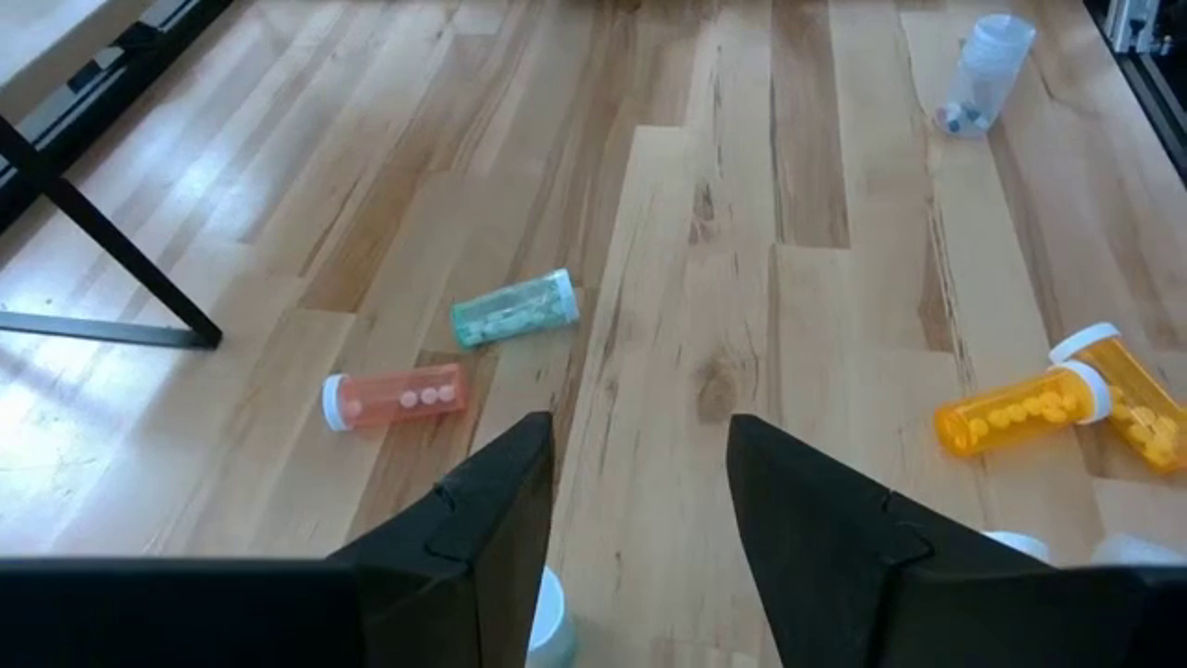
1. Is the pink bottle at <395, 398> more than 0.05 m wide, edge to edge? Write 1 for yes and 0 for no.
0
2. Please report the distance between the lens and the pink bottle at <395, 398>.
283 mm
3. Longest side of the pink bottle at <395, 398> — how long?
64 mm
